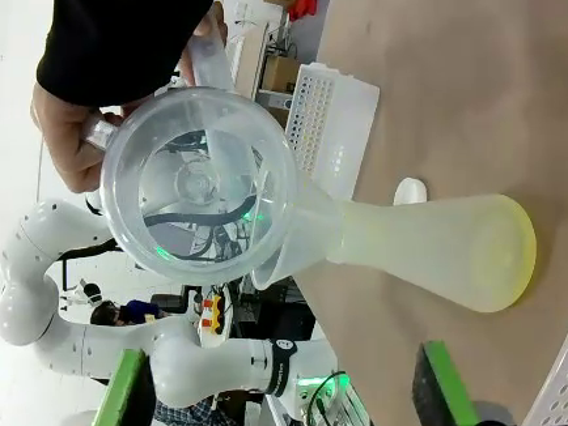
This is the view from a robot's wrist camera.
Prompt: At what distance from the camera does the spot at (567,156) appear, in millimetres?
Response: 334 mm

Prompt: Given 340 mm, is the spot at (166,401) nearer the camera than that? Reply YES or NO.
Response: NO

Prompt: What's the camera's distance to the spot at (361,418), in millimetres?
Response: 850 mm

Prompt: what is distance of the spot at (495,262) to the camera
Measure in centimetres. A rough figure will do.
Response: 34 cm

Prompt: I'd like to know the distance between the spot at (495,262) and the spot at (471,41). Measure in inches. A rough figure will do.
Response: 11 in

